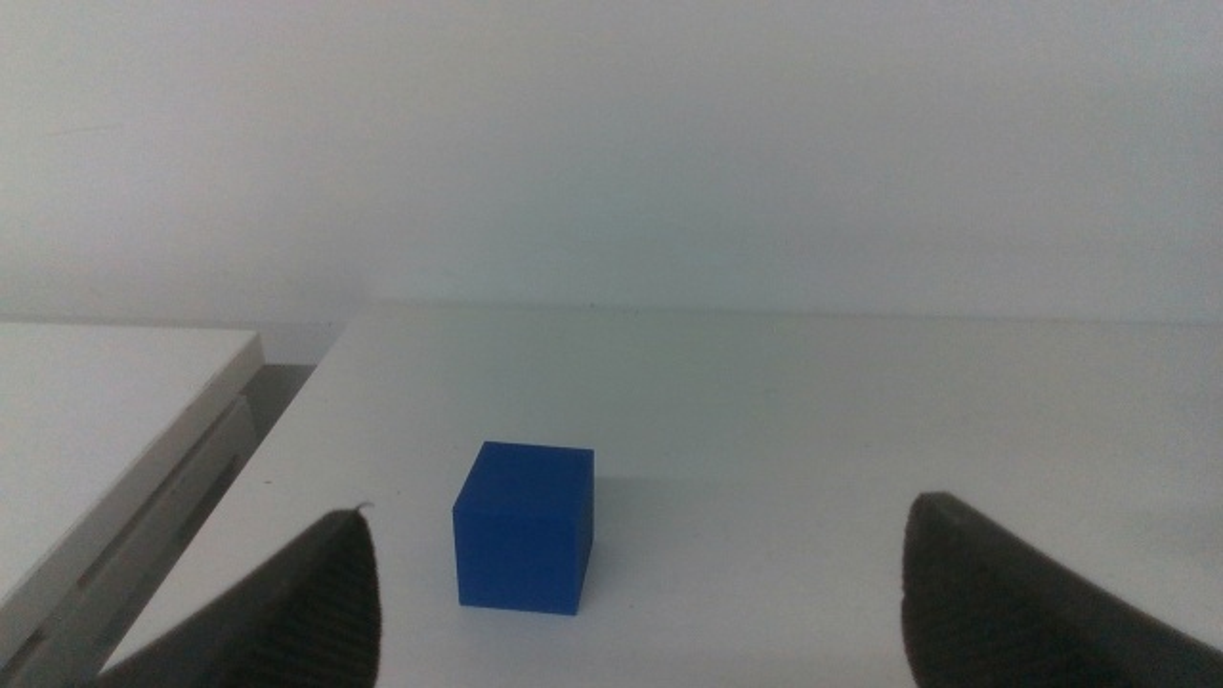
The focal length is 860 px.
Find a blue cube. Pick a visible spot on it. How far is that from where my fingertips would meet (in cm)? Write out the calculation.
Where the fingertips would meet: at (648, 556), depth ≈ 11.9 cm
Blue cube: at (524, 526), depth ≈ 34.2 cm
Ahead = object depth - fingertip depth = 34.2 - 11.9 = 22.3 cm
Right of the fingertips ≈ -4.2 cm
Down from the fingertips ≈ 4.2 cm
Distance = √(ahead² + right² + down²) = √(22.3² + (-4.2)² + 4.2²) = 23.1 cm
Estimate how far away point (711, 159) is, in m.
0.595
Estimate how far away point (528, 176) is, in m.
0.607
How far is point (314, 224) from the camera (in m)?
0.629
